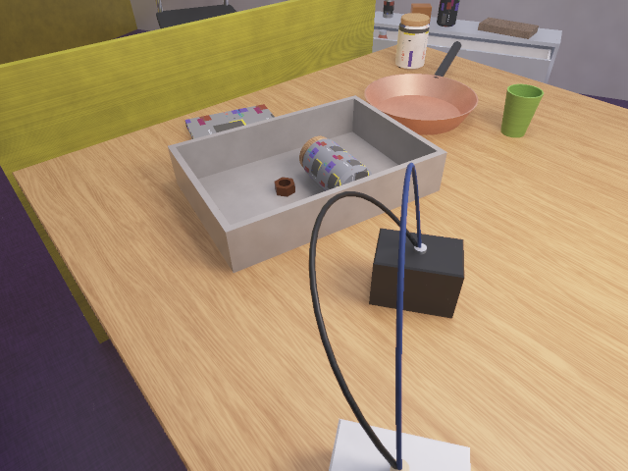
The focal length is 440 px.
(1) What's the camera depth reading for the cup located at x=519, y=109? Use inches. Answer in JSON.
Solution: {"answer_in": 33.5}
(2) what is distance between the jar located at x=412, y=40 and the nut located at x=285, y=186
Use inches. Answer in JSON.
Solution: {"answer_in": 25.1}
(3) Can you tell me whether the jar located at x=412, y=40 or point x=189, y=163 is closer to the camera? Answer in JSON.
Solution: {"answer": "point x=189, y=163"}
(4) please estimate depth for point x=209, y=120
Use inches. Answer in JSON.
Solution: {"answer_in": 37.1}
